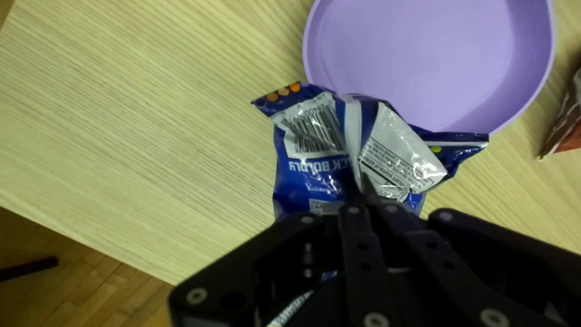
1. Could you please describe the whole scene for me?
A black gripper reaches in from the bottom of the view and is at a crumpled blue packet on a pale wood-grain table. A round purple dish sits beside the packet, and part of a dark red item shows at the right edge. A brown wooden floor is visible past the table's edge at the lower left.
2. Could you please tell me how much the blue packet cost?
Sorry, I can't tell from the photo.
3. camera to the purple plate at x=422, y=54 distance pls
approx. 11.1 inches
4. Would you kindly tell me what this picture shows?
It shows a close-up view of a black gripper at a crumpled blue packet next to a round purple dish on a light wood-grain table.
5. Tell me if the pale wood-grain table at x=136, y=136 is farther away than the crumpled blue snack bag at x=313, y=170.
yes
